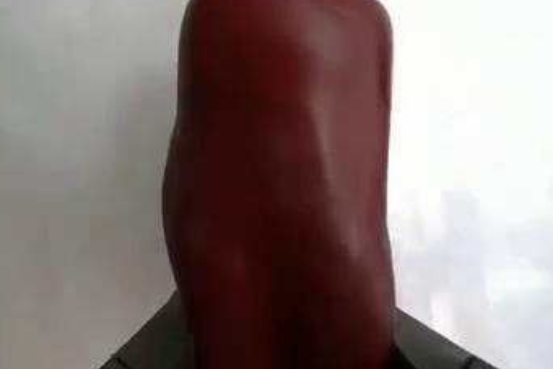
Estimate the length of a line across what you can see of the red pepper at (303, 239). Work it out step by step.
Physical size: about 3.0 cm
Opposite edges: (167, 241), (386, 238)
Size in the image = sqrt((386 - 167)^2 + (241 - 238)^2) = 219 px
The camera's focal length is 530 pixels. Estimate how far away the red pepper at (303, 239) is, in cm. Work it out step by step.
Depth = focal length * physical size / size in the image = 530 * 3.0 / 219 = 7.3 cm
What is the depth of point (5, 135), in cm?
14.2
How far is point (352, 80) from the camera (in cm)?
6.9
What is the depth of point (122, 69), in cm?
14.1
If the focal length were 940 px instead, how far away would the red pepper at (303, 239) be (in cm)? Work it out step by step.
Depth = focal length * physical size / size in the image = 940 * 3.0 / 219 = 12.9 cm
